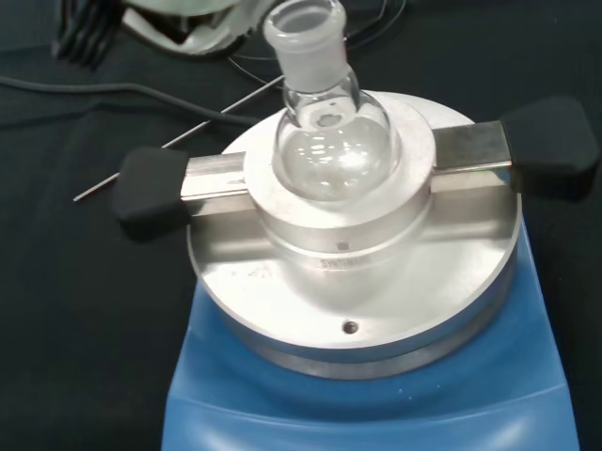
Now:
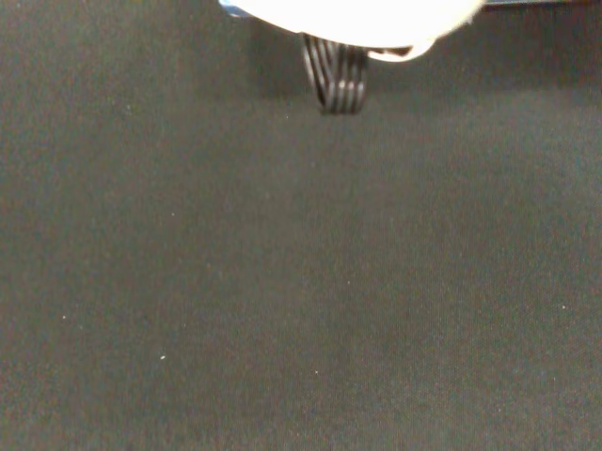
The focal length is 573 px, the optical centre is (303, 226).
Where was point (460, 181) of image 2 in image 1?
out of view
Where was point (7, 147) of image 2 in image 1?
out of view
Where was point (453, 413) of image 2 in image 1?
out of view
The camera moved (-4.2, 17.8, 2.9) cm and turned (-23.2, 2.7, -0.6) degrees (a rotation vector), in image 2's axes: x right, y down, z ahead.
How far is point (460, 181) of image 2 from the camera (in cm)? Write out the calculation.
Same point in image 1: out of view, so can't triangulate
Depth by eye ≈ 22.2 cm
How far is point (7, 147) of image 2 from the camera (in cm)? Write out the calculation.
Same point in image 1: out of view, so can't triangulate
Depth by eye ≈ 24.3 cm
